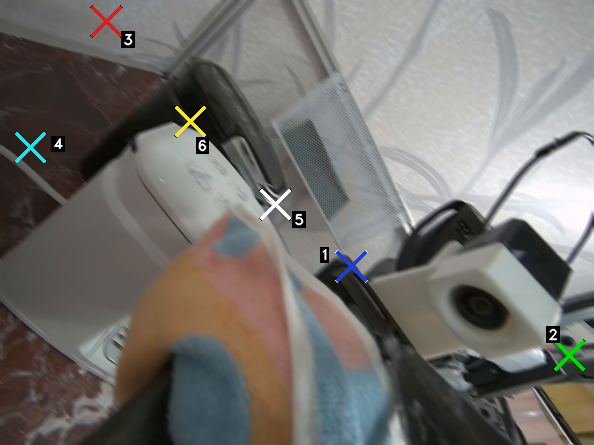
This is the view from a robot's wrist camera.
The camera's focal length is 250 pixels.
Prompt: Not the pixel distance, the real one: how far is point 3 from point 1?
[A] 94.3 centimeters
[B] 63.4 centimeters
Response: [B] 63.4 centimeters

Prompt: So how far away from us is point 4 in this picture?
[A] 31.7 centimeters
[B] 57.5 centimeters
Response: [A] 31.7 centimeters

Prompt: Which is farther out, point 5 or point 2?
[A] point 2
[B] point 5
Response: [A] point 2

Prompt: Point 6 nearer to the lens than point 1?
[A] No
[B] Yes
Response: [A] No

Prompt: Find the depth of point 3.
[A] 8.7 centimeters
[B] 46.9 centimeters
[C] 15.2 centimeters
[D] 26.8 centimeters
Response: [B] 46.9 centimeters

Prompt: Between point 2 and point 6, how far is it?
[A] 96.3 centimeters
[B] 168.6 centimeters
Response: [A] 96.3 centimeters

